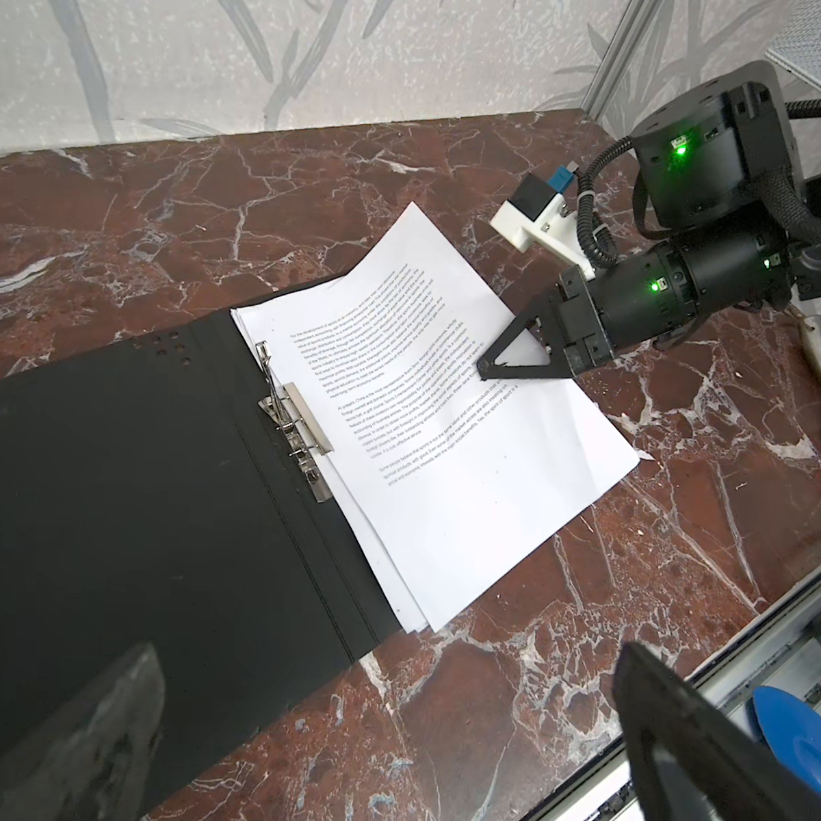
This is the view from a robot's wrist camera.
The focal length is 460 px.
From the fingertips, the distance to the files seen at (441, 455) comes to thirty-one centimetres.
